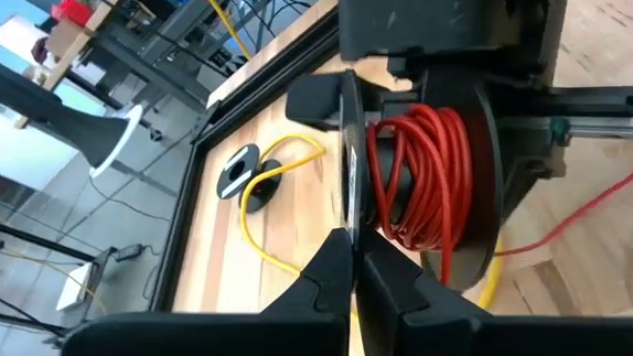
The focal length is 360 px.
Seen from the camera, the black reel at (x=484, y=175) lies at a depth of 10.0 centimeters.
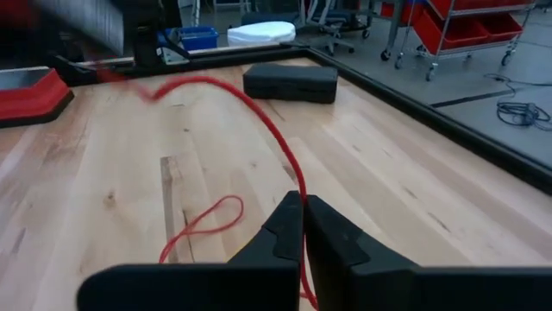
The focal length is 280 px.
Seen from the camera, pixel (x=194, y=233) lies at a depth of 24.4 centimeters.
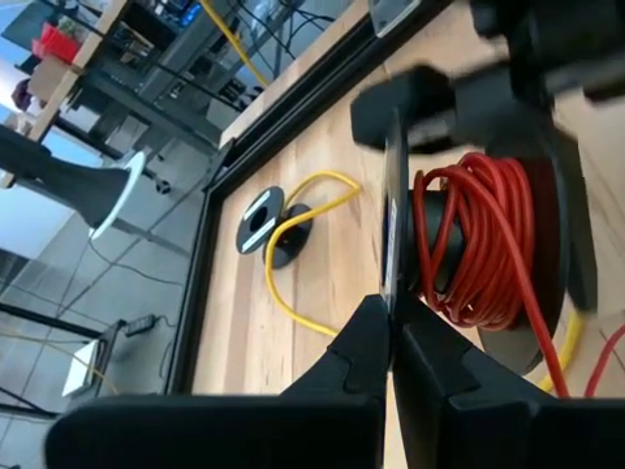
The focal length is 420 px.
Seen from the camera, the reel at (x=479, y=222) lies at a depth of 10.0 centimeters.
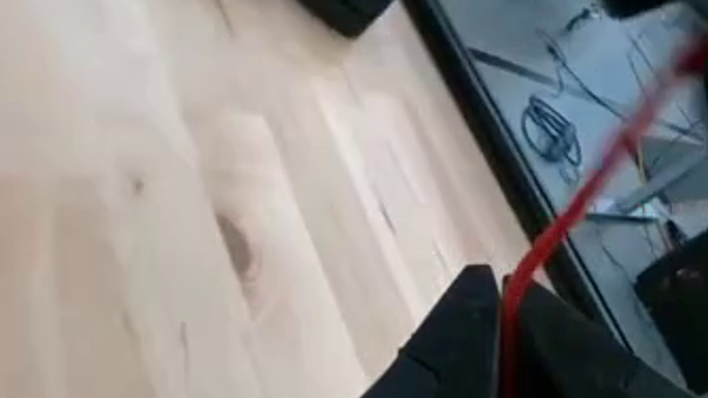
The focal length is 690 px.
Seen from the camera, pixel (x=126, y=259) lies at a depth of 24.2 centimeters.
